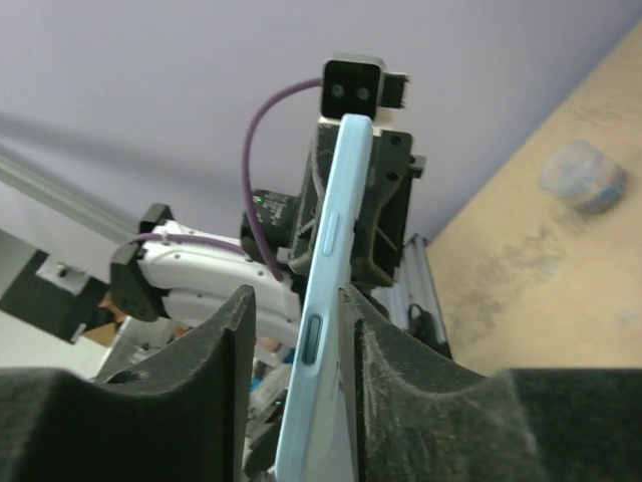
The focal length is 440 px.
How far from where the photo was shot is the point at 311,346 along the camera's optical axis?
0.158m

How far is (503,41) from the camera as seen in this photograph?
592 mm

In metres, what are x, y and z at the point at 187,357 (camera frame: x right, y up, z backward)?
(-0.026, -0.023, -0.082)

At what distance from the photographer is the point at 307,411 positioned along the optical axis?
0.498 feet

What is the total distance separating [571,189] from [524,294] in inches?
4.70

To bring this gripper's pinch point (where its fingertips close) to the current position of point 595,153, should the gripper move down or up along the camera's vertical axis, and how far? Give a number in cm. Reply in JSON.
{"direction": "up", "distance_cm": 10.1}

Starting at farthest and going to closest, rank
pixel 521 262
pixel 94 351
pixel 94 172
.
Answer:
pixel 94 351
pixel 94 172
pixel 521 262

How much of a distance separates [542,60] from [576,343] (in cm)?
40.2

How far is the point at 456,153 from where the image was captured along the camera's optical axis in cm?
67.8

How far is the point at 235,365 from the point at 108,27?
0.687 meters

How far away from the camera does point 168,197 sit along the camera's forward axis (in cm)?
76.5

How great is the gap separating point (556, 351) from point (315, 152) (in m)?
0.297

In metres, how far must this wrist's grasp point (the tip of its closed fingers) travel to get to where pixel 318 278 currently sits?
0.016

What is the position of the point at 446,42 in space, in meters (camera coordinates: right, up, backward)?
(0.169, 0.268, -0.599)

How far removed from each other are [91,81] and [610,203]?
71.0cm

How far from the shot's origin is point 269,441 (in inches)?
32.94

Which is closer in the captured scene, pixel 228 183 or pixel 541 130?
pixel 541 130

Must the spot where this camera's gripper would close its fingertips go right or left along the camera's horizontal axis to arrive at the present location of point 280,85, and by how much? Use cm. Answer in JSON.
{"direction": "left", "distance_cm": 5.2}

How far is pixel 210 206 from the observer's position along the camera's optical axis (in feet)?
2.515

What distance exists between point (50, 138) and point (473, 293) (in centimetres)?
72.0

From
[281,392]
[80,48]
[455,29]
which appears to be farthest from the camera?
[281,392]

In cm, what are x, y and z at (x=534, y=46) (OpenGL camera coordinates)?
(28.2, 25.8, -59.2)

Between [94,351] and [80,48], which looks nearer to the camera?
[80,48]

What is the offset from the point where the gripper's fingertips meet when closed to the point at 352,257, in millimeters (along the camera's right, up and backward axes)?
(23, 10, -50)

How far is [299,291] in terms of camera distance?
407 millimetres

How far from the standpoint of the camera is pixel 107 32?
621 millimetres

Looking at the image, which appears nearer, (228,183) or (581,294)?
(581,294)
